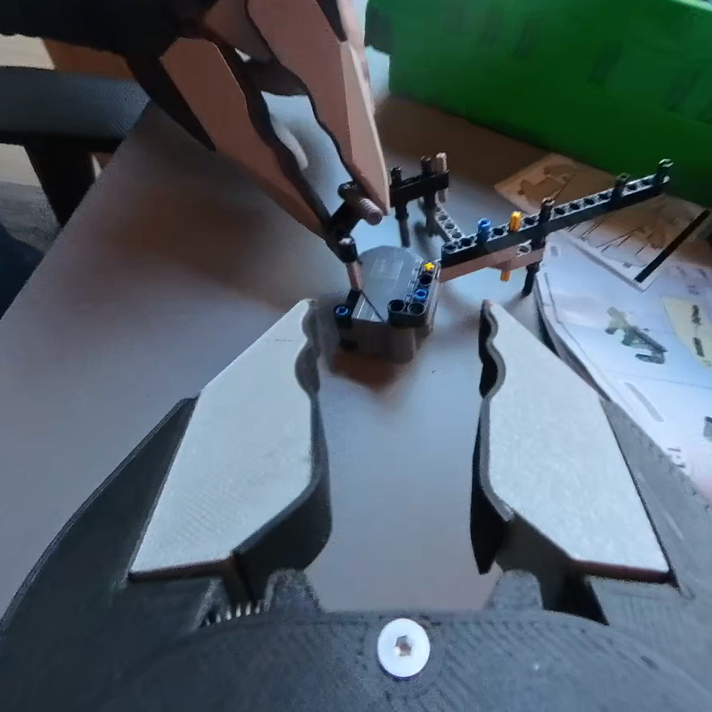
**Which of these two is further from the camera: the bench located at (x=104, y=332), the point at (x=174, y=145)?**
Farther: the point at (x=174, y=145)

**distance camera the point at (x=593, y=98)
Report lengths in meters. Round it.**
0.26 m from the camera.

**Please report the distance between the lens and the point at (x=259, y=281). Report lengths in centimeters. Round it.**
Somewhere near 22 cm.

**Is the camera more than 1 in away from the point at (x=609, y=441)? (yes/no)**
yes

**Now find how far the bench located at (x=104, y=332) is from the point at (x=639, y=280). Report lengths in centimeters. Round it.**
I'd say 27 cm.

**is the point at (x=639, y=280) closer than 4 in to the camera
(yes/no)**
no

